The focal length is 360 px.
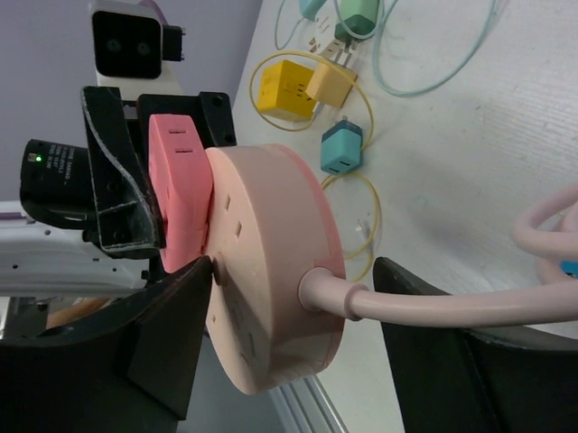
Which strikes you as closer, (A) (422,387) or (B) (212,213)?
(A) (422,387)

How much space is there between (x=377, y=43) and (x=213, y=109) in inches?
8.65

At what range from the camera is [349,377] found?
0.35 metres

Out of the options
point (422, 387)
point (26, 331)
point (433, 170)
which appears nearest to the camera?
point (422, 387)

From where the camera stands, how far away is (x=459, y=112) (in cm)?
27.7

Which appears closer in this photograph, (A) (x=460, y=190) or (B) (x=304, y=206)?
(B) (x=304, y=206)

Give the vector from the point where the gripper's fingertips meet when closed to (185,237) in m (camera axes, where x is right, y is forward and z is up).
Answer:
(-0.046, 0.001, 0.011)

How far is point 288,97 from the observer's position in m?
0.43

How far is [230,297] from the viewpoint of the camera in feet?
0.44

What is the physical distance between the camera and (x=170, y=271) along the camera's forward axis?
16.5 cm

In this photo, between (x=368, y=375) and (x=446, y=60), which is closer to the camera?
(x=446, y=60)

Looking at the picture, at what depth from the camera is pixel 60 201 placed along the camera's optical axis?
0.902 feet

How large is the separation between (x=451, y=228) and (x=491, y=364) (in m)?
0.23

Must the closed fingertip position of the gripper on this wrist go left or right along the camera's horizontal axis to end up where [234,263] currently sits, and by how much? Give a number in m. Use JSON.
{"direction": "left", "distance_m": 0.020}

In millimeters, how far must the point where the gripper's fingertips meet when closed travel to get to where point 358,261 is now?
217

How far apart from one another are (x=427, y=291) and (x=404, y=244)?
0.22 m

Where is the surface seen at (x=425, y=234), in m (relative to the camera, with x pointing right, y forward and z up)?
(0.106, 0.291, -0.011)

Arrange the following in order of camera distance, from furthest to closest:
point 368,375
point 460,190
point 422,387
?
1. point 368,375
2. point 460,190
3. point 422,387

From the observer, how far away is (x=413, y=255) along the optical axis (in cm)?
29.9

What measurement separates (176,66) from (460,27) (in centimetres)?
56.0

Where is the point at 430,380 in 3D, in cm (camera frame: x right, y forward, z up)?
(3.4, 8.9, -4.0)

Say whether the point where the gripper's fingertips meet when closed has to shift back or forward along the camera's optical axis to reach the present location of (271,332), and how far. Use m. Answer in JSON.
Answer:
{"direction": "back", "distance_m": 0.043}

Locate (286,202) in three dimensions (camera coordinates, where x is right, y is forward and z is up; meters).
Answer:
(-0.003, 0.107, 0.006)

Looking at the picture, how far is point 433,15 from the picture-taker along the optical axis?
1.014 feet

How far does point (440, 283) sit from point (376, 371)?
0.348 feet

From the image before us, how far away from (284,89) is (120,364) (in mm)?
401

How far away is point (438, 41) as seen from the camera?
301 mm
